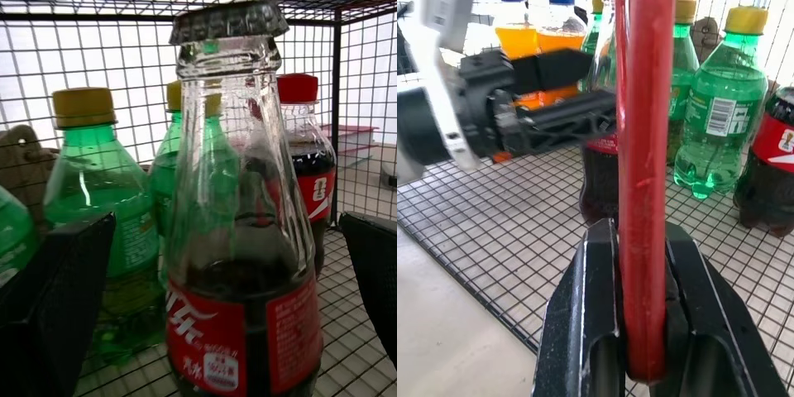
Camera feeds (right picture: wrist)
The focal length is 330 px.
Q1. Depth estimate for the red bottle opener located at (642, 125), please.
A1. 5.6 cm

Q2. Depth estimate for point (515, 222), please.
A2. 27.8 cm

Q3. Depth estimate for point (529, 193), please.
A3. 31.5 cm

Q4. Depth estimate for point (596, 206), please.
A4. 26.2 cm

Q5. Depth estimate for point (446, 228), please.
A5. 26.9 cm

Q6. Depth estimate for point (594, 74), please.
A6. 20.1 cm

